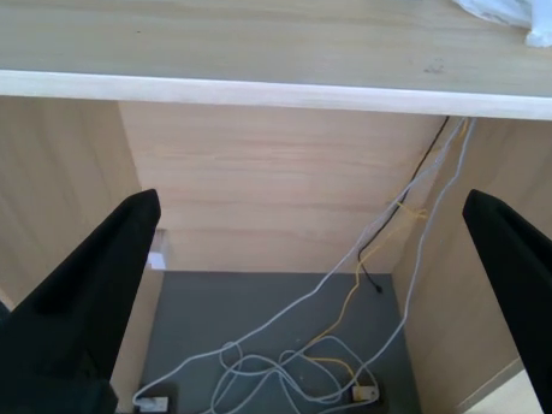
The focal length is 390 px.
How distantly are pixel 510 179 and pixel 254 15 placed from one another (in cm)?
57.8

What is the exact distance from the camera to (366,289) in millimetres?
1209

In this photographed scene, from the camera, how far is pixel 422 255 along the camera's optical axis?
3.398ft

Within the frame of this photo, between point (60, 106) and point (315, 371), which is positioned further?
point (315, 371)

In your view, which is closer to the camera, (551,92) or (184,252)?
(551,92)

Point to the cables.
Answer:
[298,354]

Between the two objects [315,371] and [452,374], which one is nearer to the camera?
[452,374]

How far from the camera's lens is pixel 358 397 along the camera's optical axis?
3.351 ft

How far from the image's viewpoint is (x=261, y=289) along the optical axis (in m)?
1.194

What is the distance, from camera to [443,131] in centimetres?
85.5

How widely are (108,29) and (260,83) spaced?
130mm

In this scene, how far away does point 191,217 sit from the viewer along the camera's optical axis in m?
1.070

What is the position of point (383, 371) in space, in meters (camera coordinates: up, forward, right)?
(-0.457, 1.073, 0.295)

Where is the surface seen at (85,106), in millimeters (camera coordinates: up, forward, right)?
(171, 685, -326)

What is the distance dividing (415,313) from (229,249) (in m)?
0.559

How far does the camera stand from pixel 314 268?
125.0 centimetres

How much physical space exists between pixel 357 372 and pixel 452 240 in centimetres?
45.3

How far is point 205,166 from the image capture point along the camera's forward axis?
94.3 cm
